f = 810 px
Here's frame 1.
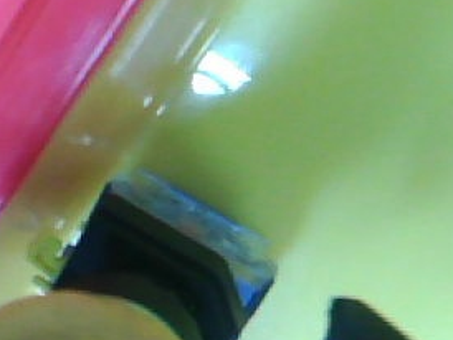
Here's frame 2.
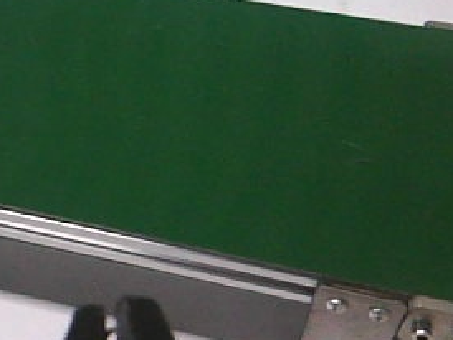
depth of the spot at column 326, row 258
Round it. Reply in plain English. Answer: The depth is 32 centimeters.
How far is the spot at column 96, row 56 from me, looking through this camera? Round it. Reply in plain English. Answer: I'd estimate 38 centimeters.
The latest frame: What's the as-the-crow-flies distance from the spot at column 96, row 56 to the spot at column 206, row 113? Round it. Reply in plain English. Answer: My estimate is 6 centimeters.
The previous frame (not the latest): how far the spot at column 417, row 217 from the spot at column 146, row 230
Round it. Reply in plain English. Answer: That's roughly 6 centimeters.
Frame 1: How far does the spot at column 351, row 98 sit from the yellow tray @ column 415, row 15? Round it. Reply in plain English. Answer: Best guess: 2 centimeters.
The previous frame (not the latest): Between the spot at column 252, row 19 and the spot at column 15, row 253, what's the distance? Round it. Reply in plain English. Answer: About 7 centimeters, straight-line.
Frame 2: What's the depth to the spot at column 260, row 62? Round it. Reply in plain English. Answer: Approximately 38 centimeters.
